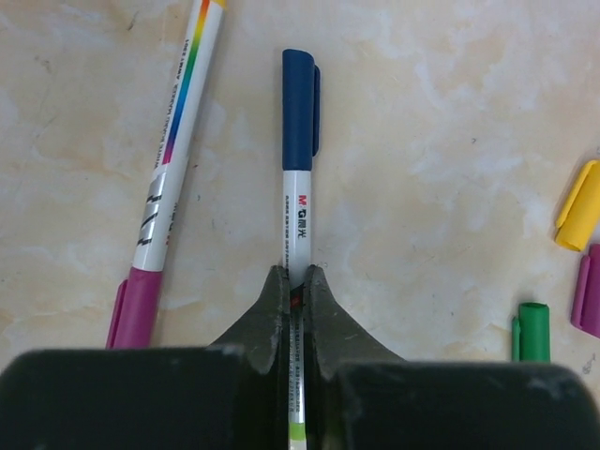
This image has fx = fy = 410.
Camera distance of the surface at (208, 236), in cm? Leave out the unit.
14.7
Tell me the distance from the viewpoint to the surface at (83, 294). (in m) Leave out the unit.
0.140
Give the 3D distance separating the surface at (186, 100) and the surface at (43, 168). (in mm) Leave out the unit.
53
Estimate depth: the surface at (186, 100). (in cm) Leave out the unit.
13.4
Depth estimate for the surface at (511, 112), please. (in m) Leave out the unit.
0.170
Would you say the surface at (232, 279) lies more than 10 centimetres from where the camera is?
Yep
